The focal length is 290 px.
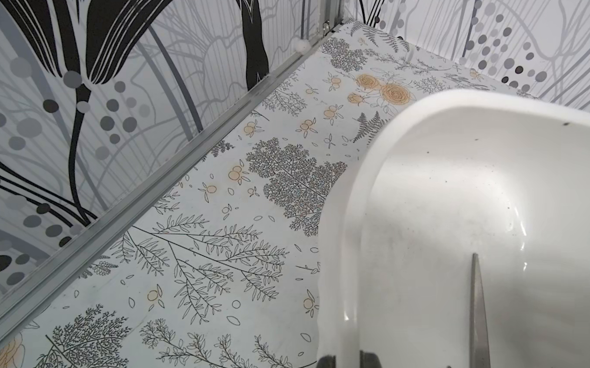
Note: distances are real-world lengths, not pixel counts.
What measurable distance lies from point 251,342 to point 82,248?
19.2 centimetres

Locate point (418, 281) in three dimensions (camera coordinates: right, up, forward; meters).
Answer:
(0.065, -0.048, 0.143)

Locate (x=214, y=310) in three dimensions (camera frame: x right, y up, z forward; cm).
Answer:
(-5.8, -9.1, 23.0)

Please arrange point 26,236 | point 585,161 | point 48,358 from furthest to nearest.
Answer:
point 26,236, point 48,358, point 585,161

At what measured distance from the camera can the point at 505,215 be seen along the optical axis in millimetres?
155

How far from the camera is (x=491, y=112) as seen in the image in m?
0.10

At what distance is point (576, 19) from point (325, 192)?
37.7cm

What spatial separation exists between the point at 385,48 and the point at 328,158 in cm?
22.1

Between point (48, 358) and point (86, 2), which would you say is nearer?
point (48, 358)

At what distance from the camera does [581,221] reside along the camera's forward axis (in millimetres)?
133

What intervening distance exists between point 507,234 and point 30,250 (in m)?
0.38

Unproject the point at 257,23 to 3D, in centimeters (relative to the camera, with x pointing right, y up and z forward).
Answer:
(-4.2, 18.9, 39.5)

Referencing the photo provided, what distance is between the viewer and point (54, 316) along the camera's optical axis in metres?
0.23

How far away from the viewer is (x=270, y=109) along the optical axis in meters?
0.35

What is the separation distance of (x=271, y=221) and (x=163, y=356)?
0.12 metres

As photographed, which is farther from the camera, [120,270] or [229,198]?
[229,198]

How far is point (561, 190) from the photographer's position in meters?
0.14

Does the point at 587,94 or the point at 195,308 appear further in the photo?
the point at 587,94

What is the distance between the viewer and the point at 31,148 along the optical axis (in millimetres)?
260

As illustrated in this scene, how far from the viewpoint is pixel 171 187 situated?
11.62 inches

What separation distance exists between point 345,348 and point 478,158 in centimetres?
12.5

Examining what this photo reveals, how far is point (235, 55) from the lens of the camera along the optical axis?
38.8 cm

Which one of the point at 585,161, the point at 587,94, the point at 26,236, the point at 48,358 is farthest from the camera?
the point at 587,94
